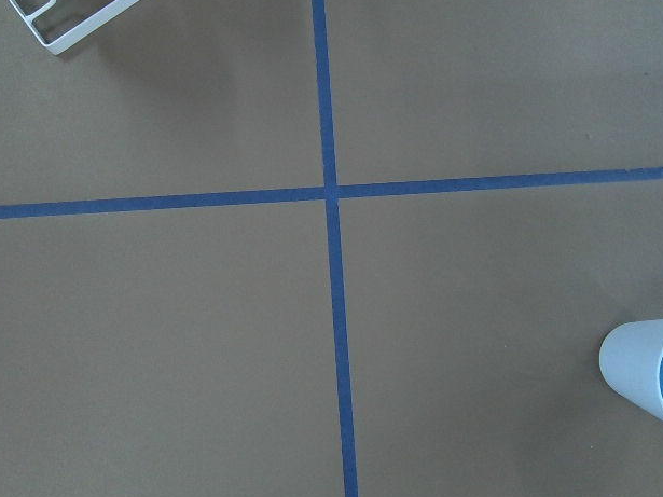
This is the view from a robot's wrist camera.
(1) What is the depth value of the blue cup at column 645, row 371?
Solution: about 32.0 cm
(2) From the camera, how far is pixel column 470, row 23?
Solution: about 39.8 cm
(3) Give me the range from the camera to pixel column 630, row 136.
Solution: about 39.7 cm
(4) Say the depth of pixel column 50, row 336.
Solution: about 37.3 cm
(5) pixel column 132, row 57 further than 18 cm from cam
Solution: yes
